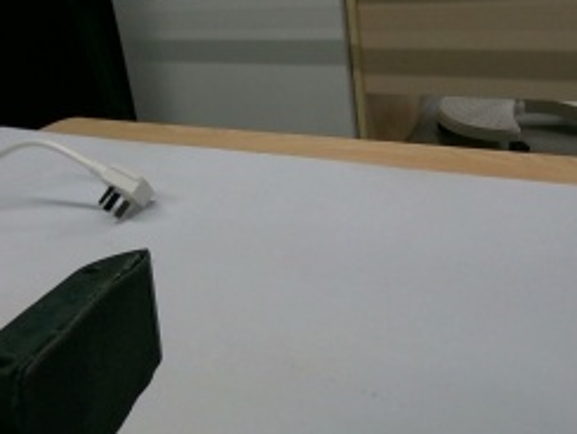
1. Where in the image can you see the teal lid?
There isn't a teal lid in this view.
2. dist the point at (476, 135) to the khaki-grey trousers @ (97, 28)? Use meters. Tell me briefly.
I can't see the khaki-grey trousers here.
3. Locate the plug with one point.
(123, 199)
